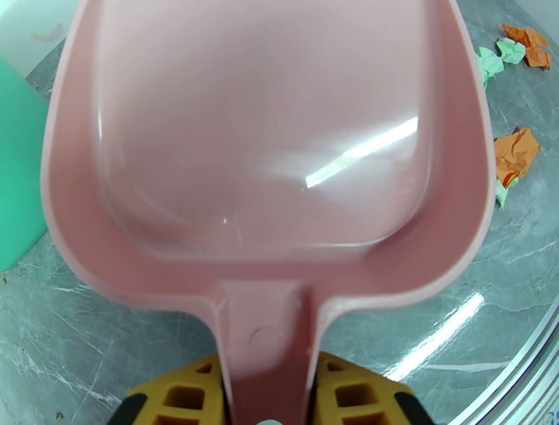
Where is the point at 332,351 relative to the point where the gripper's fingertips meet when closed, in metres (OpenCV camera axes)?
(0.039, 0.043, 0.095)

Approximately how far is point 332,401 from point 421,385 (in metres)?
0.164

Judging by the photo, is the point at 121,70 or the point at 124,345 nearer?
the point at 121,70

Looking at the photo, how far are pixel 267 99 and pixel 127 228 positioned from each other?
0.207ft

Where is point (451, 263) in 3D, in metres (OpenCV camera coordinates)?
(0.045, 0.011, 0.064)

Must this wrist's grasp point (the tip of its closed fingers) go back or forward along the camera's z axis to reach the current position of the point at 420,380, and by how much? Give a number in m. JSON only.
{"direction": "forward", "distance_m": 0.081}

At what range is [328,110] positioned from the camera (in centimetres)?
8.8

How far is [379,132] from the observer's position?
0.294 feet

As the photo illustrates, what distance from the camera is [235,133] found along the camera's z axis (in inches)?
3.58

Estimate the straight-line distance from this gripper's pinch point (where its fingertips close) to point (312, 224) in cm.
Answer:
4.8

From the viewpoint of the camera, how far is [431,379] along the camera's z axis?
0.557 feet

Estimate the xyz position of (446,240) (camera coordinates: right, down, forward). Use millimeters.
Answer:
(51, 6, 75)

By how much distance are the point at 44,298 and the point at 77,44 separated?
0.269 m

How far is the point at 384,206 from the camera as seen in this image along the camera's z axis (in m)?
0.093

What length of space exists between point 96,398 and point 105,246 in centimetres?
22.6

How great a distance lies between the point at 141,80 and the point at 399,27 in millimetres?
94

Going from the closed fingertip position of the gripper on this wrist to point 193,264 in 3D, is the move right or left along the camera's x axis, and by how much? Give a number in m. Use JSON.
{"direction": "left", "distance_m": 0.028}

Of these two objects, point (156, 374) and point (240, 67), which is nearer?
point (240, 67)

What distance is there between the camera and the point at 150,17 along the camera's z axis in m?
0.078

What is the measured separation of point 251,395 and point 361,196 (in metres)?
0.068

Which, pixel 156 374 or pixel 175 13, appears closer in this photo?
pixel 175 13

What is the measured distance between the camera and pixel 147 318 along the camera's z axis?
0.205m

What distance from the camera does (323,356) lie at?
0.277 ft

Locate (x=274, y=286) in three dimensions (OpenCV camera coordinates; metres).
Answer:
(0.000, 0.015, 0.065)

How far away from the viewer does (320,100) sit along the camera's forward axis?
0.088m
